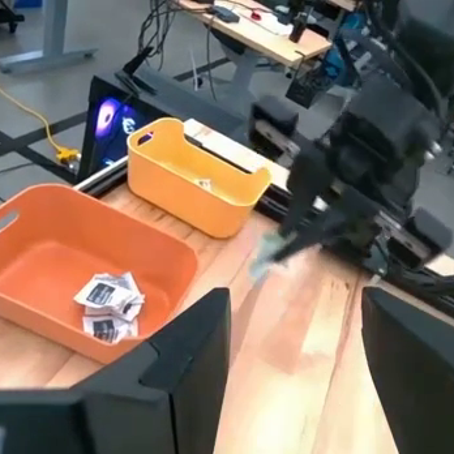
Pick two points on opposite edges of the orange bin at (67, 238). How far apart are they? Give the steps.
Actual size ≈ 15.2 cm
Opposite edges: (40, 333), (102, 204)
Size in pixels = √((102 − 40)² + (333 − 204)²) = 143 px
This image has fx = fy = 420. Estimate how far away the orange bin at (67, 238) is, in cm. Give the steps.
Distance = focal length × actual size ÷ size in pixels = 420 × 15.2 ÷ 143 = 44.6 cm
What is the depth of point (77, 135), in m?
2.13
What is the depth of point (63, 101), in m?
2.31
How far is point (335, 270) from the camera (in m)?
0.67
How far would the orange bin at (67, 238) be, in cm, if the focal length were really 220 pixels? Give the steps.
Distance = focal length × actual size ÷ size in pixels = 220 × 15.2 ÷ 143 = 23.4 cm
